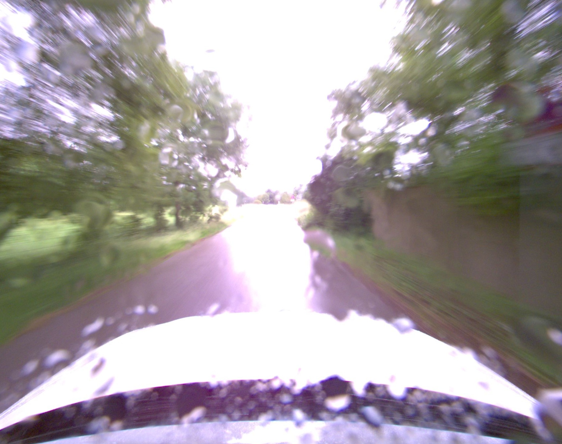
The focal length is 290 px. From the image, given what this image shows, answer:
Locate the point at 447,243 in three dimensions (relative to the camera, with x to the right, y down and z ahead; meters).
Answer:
(3.56, 0.44, 6.55)

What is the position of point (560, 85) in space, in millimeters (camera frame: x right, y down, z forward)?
(3268, -1590, 3497)

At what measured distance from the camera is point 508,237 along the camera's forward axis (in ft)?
16.1

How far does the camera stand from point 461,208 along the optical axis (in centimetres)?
598

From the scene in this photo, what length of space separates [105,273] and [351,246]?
678 cm

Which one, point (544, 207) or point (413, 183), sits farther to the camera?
point (413, 183)

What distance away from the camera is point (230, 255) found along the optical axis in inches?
350

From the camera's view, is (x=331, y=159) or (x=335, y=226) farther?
(x=331, y=159)

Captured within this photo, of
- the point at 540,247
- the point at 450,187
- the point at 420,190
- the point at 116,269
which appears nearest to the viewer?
the point at 540,247

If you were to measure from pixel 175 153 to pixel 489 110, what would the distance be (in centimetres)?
1259

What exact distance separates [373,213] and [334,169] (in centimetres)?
357

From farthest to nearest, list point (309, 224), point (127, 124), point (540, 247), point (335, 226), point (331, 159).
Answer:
point (309, 224) → point (331, 159) → point (335, 226) → point (127, 124) → point (540, 247)

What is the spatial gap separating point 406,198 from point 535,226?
14.5ft

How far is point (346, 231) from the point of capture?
38.0ft

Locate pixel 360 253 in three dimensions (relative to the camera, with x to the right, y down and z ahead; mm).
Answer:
(2341, 887, 8890)

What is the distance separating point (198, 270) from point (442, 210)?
18.7 ft

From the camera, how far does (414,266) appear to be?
6.93m

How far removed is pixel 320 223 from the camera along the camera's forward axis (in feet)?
51.1

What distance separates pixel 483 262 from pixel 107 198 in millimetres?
8818

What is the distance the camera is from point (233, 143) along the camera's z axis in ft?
59.6

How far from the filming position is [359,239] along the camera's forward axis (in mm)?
11192

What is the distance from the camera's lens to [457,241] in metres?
6.24

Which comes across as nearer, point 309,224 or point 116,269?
point 116,269
